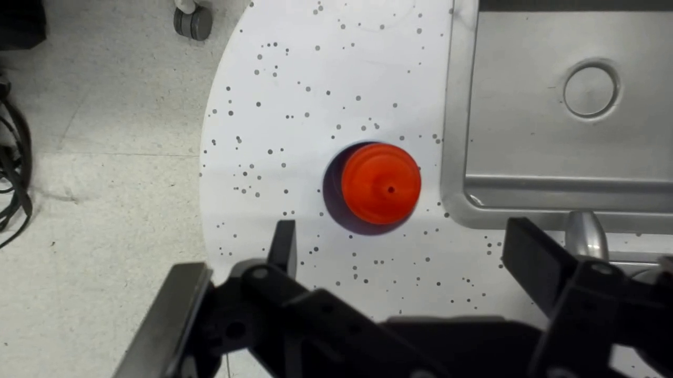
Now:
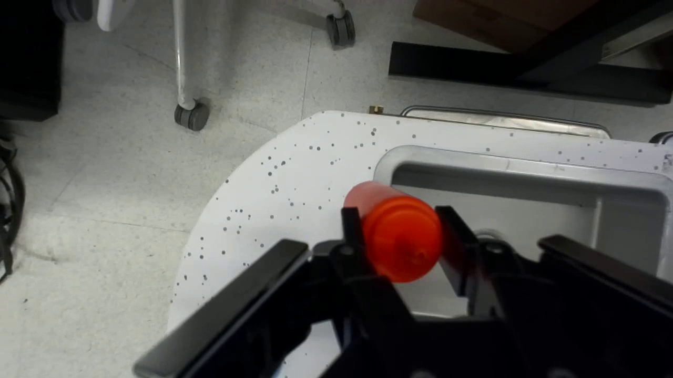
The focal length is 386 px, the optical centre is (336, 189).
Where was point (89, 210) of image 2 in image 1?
[100, 143]
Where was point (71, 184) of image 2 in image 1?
[76, 116]
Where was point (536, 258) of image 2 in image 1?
[654, 92]
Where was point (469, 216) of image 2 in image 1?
[567, 44]
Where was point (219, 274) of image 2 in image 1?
[258, 133]
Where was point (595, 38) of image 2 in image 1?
out of view
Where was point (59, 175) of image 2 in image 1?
[62, 108]
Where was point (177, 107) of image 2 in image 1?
[176, 13]
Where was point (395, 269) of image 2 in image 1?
moved
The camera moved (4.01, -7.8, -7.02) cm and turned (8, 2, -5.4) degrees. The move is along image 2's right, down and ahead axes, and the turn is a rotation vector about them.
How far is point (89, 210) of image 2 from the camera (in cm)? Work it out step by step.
Match in image 1: (100, 143)
Lens distortion: small
With the camera's turn undone = (100, 143) rotated by (-8, -2, 5.4) degrees = (87, 174)
Shift in y = 174 - 210 = -36 px
Pixels from centre = 174 - 189 = -15 px
Depth = (focal length * move down - pixels from centre * move ahead) / shift = (386 * (-7.8) - (-15) * (-7.02)) / (-36) = (-3010.8 - 105.3) / (-36) = -3116.1 / (-36) = 86.6 cm
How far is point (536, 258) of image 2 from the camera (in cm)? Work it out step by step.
Match in image 1: (654, 92)
Lens distortion: small
With the camera's turn undone = (654, 92) rotated by (-8, -2, 5.4) degrees = (631, 178)
Shift in x = 631 - 536 = 95 px
Pixels from centre = 631 - 336 = 295 px
Depth = (focal length * move right - pixels from centre * move ahead) / shift = (386 * 4.01 - 295 * (-7.02)) / 95 = (1547.86 - (-2070.9)) / 95 = 3618.76 / 95 = 38.1 cm
